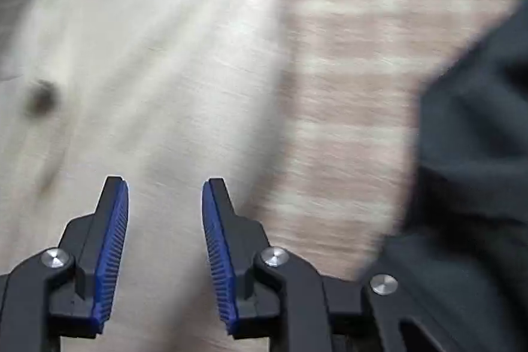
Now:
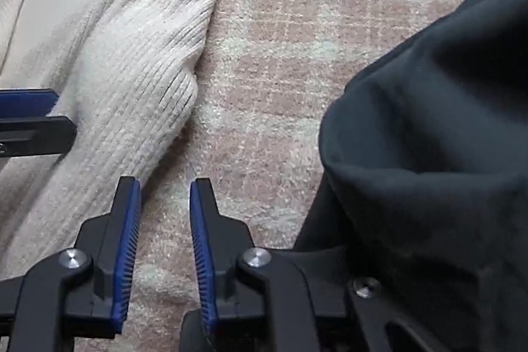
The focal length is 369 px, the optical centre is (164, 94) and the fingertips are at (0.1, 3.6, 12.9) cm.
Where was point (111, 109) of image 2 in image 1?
[212, 130]
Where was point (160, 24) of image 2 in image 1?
[243, 46]
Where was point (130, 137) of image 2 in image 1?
[235, 154]
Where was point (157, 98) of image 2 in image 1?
[254, 117]
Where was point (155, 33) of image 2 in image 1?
[240, 55]
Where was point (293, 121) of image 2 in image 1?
[378, 130]
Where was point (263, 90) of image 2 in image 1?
[346, 104]
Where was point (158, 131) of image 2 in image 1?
[260, 147]
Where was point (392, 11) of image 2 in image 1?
[445, 23]
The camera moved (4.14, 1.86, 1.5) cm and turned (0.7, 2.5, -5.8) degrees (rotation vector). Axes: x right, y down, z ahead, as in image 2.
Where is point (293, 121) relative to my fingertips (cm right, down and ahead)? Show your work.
Same point in image 1: (378, 130)
Lens distortion: too large to triangulate
Depth by eye ~ 15.2 cm
Right of the camera ~ 5.6 cm
Down from the camera ~ 1.2 cm
Offset = (right, down, depth) - fingertips = (5.6, 1.2, 15.2) - (0.1, 3.6, 12.9) = (5.5, -2.4, 2.3) cm
Would closing now pinch that exact spot? no
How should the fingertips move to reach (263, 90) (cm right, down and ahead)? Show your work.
Same point in image 1: (346, 104)
Lens distortion: too large to triangulate
Depth by eye ~ 16.6 cm
Right of the camera = (x - centre x) * depth / focal length = (263 - 164) * 16.6 / 369 = 4.5 cm
Down from the camera = (y - centre y) * depth / focal length = (90 - 94) * 16.6 / 369 = -0.2 cm
Offset = (right, down, depth) - fingertips = (4.5, -0.2, 16.6) - (0.1, 3.6, 12.9) = (4.4, -3.8, 3.7) cm
Would closing now pinch that exact spot? no
